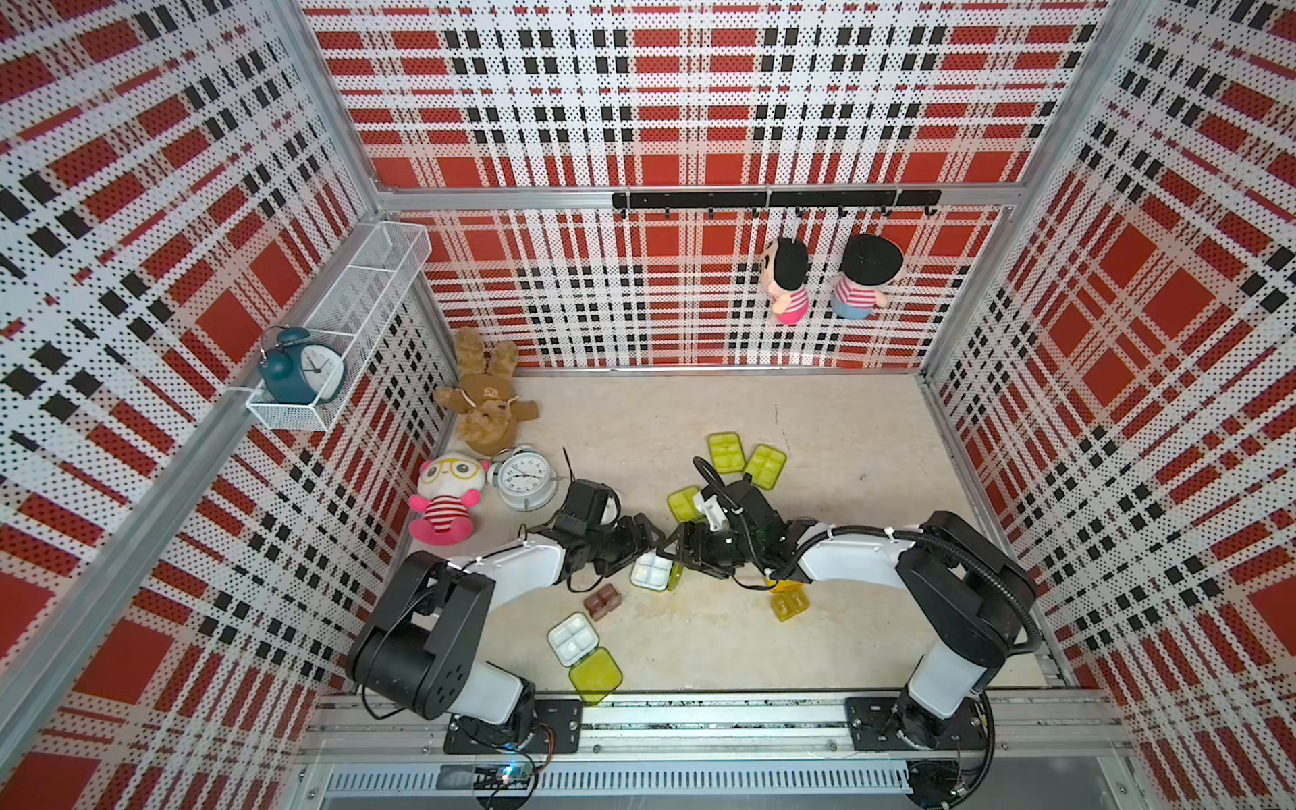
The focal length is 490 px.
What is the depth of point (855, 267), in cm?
96.0
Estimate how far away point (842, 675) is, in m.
0.802
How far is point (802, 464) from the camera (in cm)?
107.1
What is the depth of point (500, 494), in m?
0.996
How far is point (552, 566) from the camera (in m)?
0.645
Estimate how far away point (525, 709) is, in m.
0.663
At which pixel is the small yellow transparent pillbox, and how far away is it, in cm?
(786, 607), 84.7 cm
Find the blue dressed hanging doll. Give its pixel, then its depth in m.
(869, 262), 0.939 m
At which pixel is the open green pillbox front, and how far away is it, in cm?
(595, 678), 80.4 cm
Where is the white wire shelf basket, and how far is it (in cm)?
(347, 321), 78.8 cm
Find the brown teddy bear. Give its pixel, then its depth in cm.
(486, 401), 105.1 cm
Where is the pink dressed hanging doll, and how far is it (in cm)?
(784, 271), 96.3 cm
